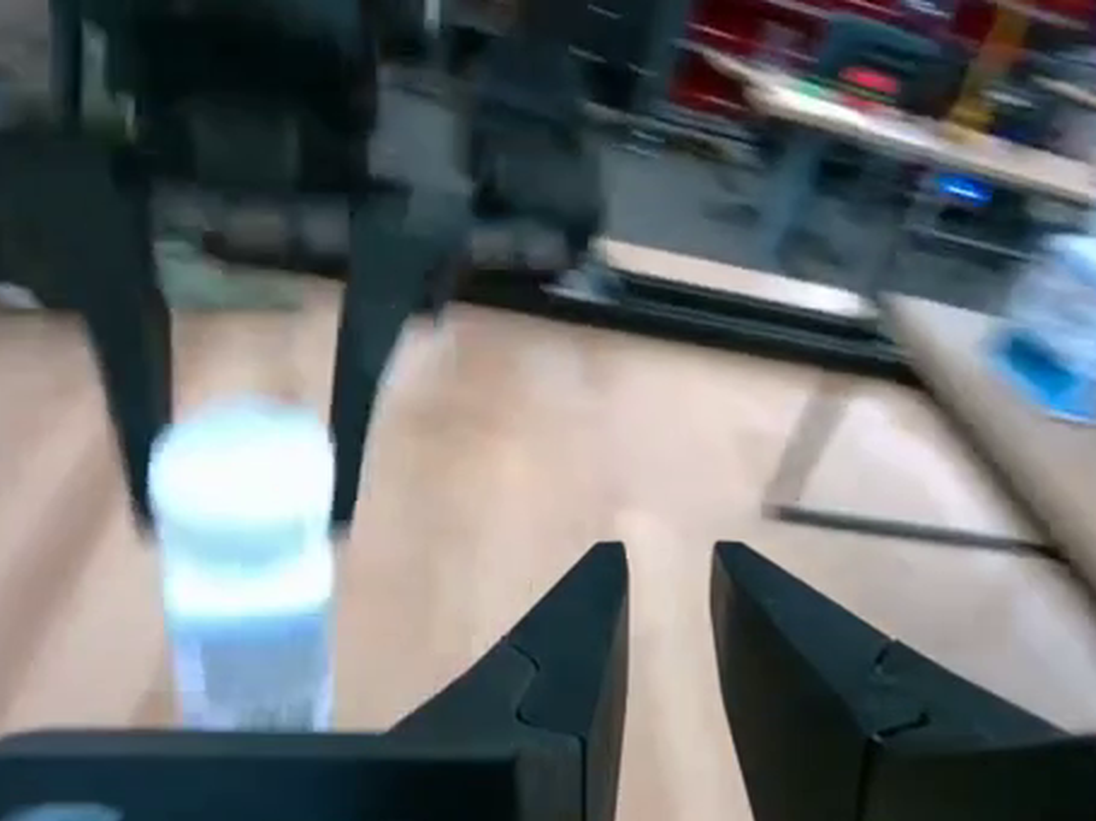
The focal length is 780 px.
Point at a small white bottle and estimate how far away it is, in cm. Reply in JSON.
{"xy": [242, 465], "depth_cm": 17.7}
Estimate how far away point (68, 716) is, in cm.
26.0
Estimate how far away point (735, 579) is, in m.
0.091
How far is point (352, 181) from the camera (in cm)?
19.9
